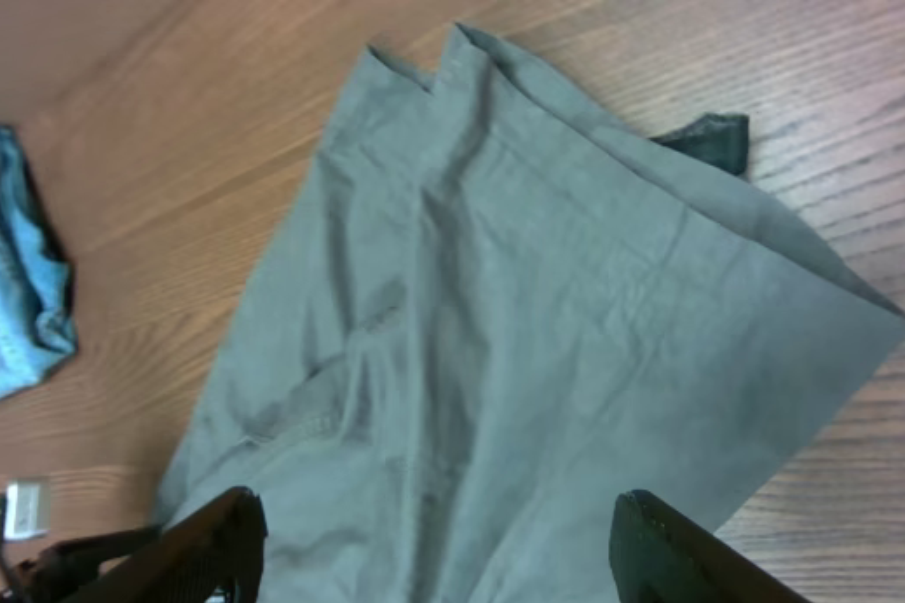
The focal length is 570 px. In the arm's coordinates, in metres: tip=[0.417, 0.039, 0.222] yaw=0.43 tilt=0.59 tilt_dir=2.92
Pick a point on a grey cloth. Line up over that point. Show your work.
Grey cloth: at (551, 325)
Spot straight below the gripper: (644, 346)
Error right in the picture: about -0.051 m
Error up in the picture: about 0.008 m
Picture right, in the arm's axes = (cos(yaw), sin(yaw)) = (cos(0.43), sin(0.43)) = (0.909, 0.417)
Picture up, in the arm's axes = (-sin(yaw), cos(yaw)) = (-0.417, 0.909)
Move = error right * picture right + error up * picture up = -0.051 * (0.909, 0.417) + 0.008 * (-0.417, 0.909) = (-0.050, -0.014) m
Target = tip + move = (0.417, 0.039) + (-0.050, -0.014) = (0.367, 0.025) m
Distance to move = sqrt((-0.050)^2 + (-0.014)^2) = 0.052 m
Lined up before moving (within 0.02 m)? 0.052 >= 0.02, so no
